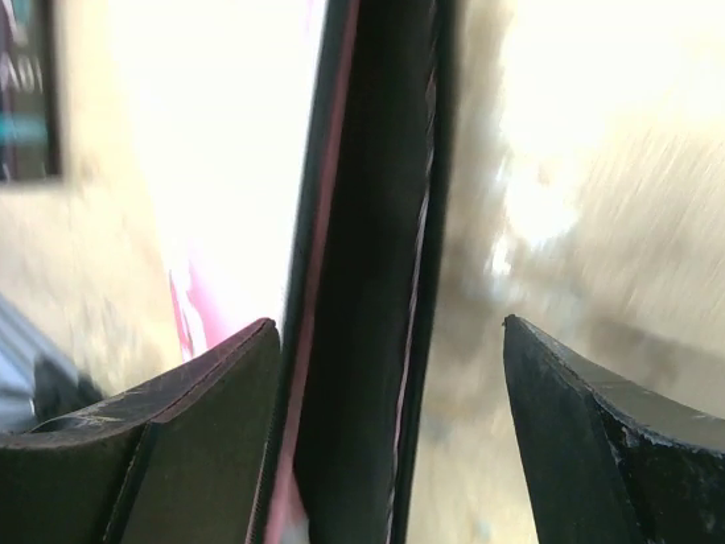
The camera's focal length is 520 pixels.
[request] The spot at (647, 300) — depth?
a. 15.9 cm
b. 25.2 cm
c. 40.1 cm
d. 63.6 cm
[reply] a
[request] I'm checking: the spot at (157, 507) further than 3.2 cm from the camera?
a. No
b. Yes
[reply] b
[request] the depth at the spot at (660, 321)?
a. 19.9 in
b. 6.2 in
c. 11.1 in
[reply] b
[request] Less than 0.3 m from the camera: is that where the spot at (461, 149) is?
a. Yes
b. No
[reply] a
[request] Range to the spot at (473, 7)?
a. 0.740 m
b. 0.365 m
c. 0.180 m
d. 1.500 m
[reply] c
